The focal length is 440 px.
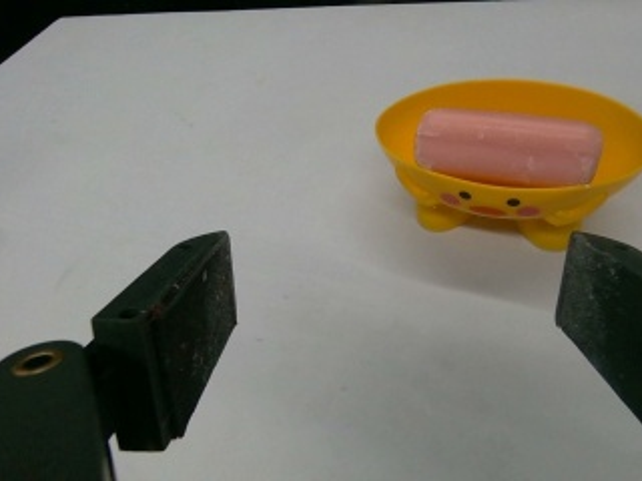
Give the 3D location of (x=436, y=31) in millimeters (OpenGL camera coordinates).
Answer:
(98, 178, -360)

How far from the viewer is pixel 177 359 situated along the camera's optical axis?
73 mm

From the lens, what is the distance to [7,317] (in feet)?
0.97

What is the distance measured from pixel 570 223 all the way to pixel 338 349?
132 millimetres

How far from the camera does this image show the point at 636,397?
0.07 meters

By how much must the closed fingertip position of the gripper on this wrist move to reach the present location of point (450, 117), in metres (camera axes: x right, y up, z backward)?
(0.038, 0.061, -0.076)

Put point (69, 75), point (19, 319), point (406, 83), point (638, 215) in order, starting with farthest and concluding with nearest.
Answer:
point (69, 75) > point (406, 83) > point (19, 319) > point (638, 215)

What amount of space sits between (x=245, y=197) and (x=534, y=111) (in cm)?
18.6

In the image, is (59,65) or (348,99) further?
(59,65)

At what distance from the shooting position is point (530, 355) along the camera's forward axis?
19.0cm

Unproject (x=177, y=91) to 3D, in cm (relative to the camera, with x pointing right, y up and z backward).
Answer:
(-12.9, 13.6, -40.8)

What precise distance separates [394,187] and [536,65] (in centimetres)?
14.9

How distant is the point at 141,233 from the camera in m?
0.31

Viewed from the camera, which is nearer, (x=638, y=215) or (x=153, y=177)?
(x=638, y=215)

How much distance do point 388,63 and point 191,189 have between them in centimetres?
18.4

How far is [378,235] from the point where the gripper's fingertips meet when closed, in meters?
0.14

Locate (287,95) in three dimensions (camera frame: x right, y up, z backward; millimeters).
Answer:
(-26, 119, -359)

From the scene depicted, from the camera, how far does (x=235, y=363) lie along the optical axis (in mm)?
230

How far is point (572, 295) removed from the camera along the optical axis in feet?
0.29

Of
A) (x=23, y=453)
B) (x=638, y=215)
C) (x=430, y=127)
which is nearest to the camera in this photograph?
(x=23, y=453)

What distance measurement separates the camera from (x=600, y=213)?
22.0 cm

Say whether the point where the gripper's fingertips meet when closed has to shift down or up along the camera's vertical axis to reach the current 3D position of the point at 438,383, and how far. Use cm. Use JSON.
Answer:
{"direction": "down", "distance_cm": 5.9}

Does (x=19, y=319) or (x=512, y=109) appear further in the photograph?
(x=19, y=319)

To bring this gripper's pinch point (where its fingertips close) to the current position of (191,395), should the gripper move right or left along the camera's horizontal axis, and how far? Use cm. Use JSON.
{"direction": "left", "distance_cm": 4.1}

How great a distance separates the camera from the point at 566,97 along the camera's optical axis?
205 mm

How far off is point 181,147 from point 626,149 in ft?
0.99

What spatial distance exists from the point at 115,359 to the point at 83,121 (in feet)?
1.37
